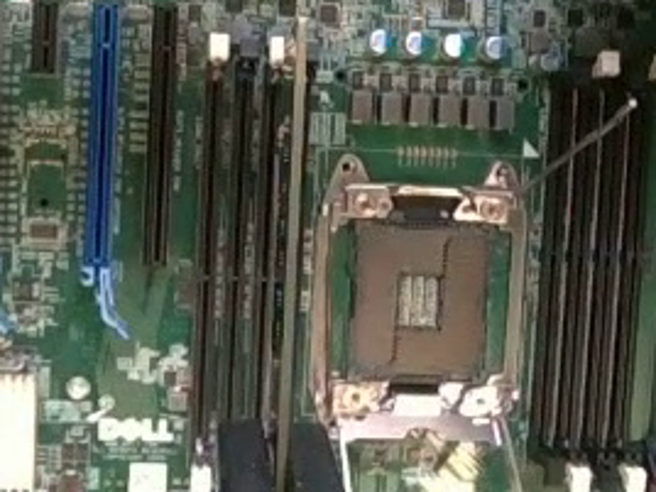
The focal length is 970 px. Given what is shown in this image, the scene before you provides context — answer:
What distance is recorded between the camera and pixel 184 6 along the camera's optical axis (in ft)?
1.083

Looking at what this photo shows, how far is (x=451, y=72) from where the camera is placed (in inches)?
13.82

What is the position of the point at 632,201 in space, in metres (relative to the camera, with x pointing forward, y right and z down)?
(0.370, 0.110, -0.017)

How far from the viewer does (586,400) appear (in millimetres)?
377

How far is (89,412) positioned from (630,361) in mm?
200

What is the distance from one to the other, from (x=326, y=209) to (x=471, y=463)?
110mm

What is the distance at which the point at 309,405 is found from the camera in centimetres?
35.6

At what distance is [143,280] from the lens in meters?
0.339

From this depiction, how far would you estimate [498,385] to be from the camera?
370mm

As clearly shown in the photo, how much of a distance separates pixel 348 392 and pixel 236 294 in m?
0.055

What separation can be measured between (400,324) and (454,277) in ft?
0.085

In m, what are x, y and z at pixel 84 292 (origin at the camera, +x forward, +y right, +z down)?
(0.335, -0.086, 0.017)

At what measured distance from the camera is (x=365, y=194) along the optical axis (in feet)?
1.147

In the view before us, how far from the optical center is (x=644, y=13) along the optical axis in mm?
362

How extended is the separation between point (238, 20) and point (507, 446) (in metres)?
0.185

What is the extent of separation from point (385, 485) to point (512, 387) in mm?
59

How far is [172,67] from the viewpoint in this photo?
32.9 cm

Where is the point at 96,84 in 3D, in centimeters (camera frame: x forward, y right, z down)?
(32.5, -8.0, -5.6)

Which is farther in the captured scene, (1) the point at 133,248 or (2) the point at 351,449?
(2) the point at 351,449
